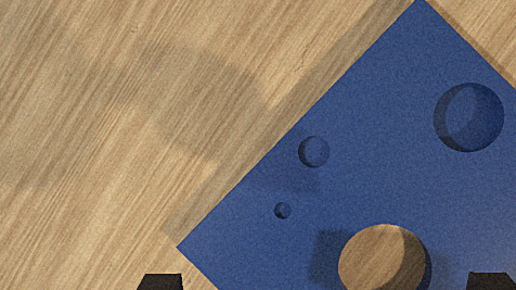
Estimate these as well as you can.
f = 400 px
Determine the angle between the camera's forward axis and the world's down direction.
Approximately 9 deg.
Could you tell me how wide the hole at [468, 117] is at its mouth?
Approximately 31 mm.
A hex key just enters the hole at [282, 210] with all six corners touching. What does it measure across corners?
Approximately 8 mm.
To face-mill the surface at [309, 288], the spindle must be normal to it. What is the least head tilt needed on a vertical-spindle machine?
Approximately 0 deg.
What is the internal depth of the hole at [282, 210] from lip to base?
Approximately 3 mm.
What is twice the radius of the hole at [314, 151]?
Approximately 15 mm.
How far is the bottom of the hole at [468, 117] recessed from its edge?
Approximately 10 mm.
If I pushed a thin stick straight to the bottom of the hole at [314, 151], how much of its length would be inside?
Approximately 4 mm.
